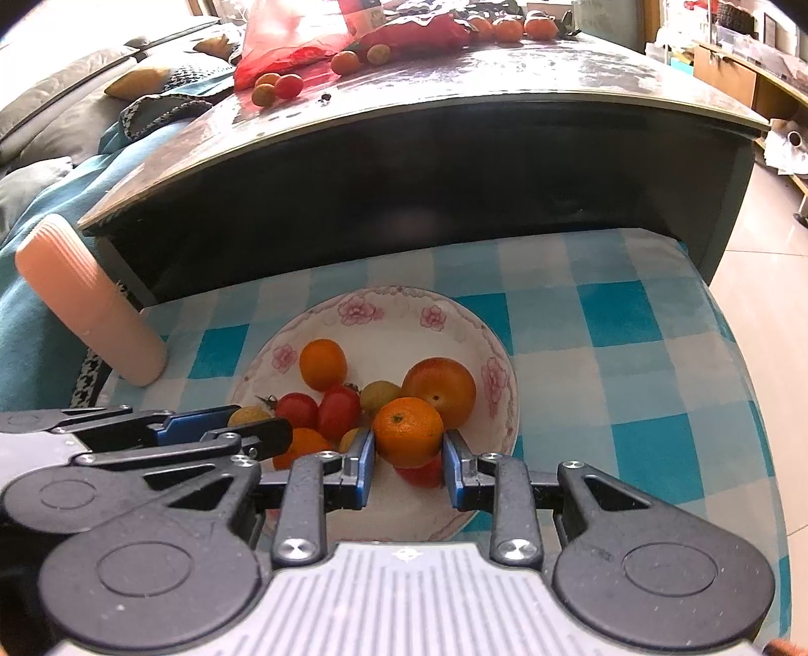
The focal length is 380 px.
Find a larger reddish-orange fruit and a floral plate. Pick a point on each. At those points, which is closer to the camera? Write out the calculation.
Larger reddish-orange fruit: pixel (439, 386), depth: about 19.4 cm
Floral plate: pixel (394, 308), depth: about 26.2 cm
Comparison: 19.4 < 26.2
Closer to the camera: larger reddish-orange fruit
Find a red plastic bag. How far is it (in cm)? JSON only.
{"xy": [302, 45], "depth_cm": 47.9}
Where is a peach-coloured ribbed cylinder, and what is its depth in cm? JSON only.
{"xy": [85, 302], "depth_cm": 21.9}
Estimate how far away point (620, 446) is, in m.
0.193
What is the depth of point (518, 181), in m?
0.250
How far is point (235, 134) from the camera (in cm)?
25.3
